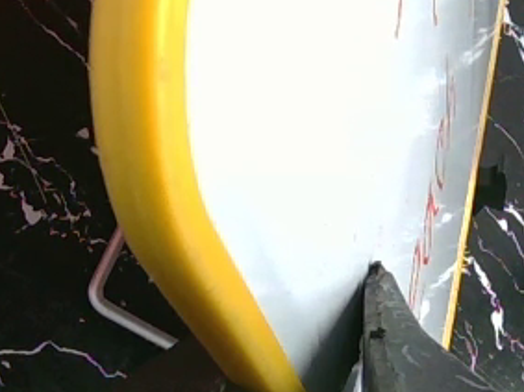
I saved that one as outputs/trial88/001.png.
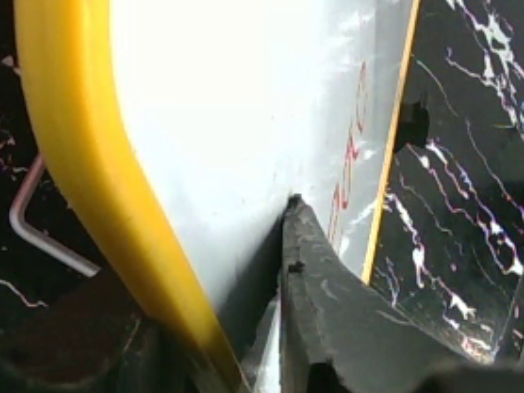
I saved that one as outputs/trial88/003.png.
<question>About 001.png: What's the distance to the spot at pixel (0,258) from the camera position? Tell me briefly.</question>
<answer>It's roughly 0.241 meters from the lens.</answer>
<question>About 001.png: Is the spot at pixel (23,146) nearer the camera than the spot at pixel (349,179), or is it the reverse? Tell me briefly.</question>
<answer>The spot at pixel (349,179) is nearer.</answer>
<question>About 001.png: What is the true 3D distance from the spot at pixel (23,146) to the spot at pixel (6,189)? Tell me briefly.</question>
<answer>Close to 0.017 meters.</answer>
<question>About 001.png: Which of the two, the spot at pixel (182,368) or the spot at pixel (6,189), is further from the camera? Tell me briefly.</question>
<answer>Farther: the spot at pixel (6,189)</answer>
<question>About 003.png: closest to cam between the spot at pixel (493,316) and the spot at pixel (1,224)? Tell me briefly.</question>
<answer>It looks like the spot at pixel (1,224) is nearer.</answer>
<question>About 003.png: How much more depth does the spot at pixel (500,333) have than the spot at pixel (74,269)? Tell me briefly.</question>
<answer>Depth difference is 0.164 meters.</answer>
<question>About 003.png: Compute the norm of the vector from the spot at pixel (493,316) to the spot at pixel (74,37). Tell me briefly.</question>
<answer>approx 0.395 meters</answer>
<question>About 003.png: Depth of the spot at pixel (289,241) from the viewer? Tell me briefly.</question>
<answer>Close to 0.134 meters.</answer>
